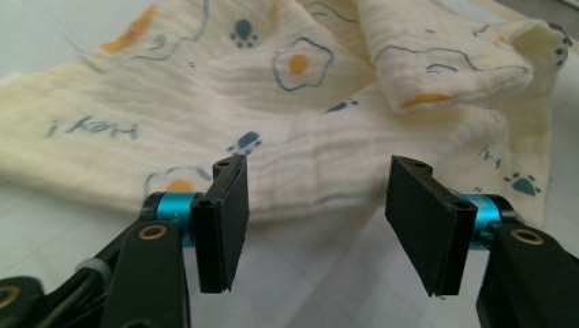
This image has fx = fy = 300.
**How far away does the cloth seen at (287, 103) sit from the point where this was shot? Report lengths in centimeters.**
14.0cm

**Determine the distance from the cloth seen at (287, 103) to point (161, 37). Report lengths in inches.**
2.9in

